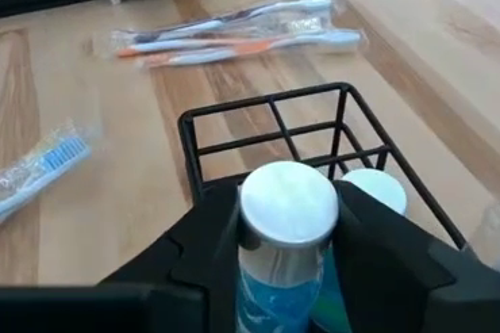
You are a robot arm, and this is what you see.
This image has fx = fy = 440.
Shifting my gaze from the white cap at pixel (380, 184) to the blue bottle at pixel (289, 205) in this shot, do my eyes move right or left?
=> left
Suppose the blue bottle at pixel (289, 205) is centered in the frame; which way should the camera turn to center the white cap at pixel (380, 184) instead, left or right?
=> right
